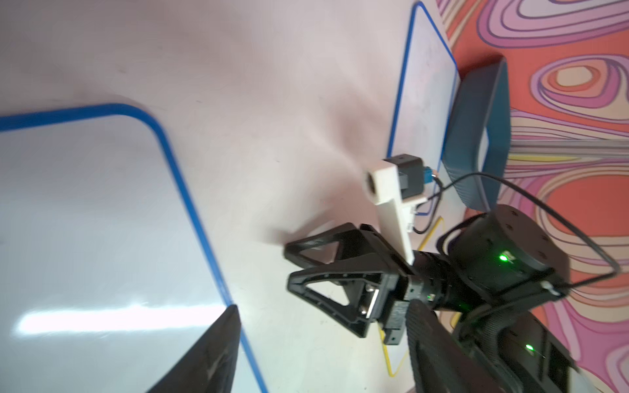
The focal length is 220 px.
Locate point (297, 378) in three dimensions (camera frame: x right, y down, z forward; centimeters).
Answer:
(-2.2, 21.0, 26.5)

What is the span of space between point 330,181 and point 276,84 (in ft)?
0.366

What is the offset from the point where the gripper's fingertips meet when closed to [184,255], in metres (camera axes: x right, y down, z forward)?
(-0.096, -0.008, 0.066)

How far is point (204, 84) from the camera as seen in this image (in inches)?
6.05

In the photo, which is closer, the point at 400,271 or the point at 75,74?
the point at 75,74

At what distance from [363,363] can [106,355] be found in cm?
36.4

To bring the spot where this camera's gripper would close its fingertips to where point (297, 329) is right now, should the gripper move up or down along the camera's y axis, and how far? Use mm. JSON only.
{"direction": "down", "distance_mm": 97}

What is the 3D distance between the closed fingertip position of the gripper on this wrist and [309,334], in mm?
206

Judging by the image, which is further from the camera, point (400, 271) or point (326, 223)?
point (326, 223)

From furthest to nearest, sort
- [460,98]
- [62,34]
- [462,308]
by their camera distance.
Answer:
[460,98] → [462,308] → [62,34]

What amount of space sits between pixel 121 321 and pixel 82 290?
31mm

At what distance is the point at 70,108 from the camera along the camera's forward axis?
0.114 meters

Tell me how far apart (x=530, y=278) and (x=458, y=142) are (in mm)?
326

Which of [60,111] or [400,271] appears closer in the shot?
[60,111]

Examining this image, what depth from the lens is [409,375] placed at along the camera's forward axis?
54.9 cm

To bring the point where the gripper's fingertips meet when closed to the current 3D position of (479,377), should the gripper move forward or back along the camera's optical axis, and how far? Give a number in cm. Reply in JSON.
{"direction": "back", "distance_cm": 3.6}

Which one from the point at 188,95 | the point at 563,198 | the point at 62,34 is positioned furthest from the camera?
the point at 563,198

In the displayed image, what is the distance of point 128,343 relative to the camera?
0.146m

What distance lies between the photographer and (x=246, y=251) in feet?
0.637

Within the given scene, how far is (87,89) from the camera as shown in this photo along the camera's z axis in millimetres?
117

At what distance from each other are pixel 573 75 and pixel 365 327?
64.2cm

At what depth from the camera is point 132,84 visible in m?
0.128

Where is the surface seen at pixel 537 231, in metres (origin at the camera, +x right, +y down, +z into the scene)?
(0.207, 0.033, 0.204)

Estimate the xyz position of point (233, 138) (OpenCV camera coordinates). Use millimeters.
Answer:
(-65, -40, 173)

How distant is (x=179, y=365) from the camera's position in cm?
6.4

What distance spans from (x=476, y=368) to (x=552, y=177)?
855 millimetres

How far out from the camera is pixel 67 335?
0.125 m
